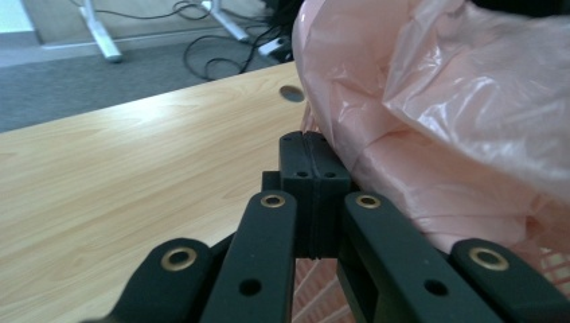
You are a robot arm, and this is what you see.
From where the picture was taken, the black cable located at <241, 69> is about 162.2 cm away.
